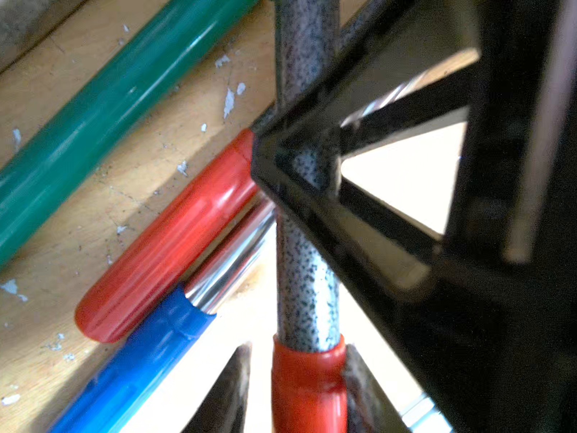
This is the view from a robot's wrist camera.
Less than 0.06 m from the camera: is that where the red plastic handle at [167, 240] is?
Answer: no
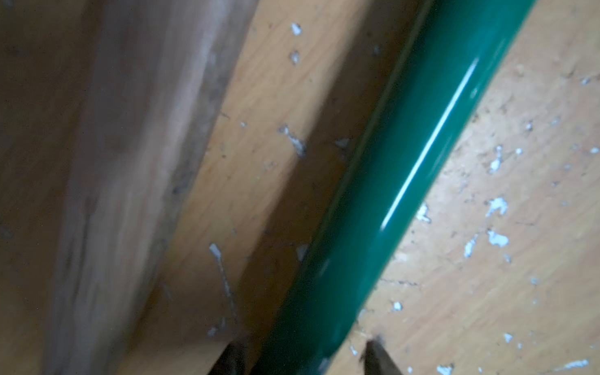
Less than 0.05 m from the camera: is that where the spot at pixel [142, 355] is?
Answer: no
